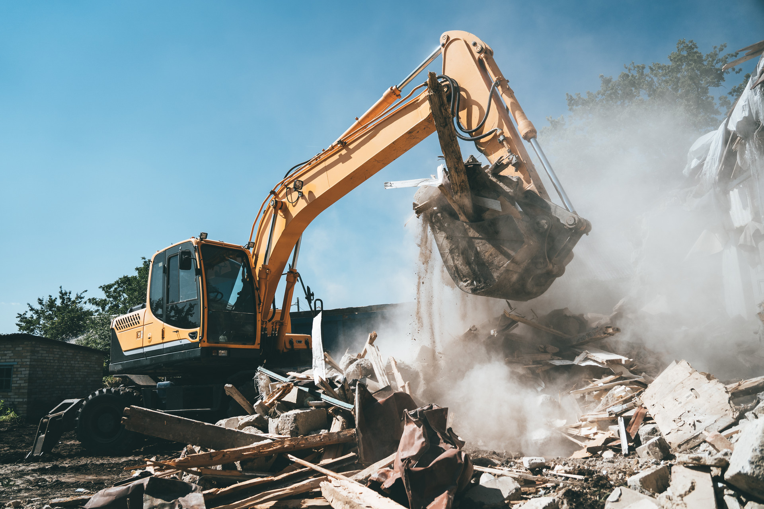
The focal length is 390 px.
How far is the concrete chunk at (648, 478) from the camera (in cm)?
292.2
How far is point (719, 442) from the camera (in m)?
3.143
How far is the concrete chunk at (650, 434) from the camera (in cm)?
416.4
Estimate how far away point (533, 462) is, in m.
3.729
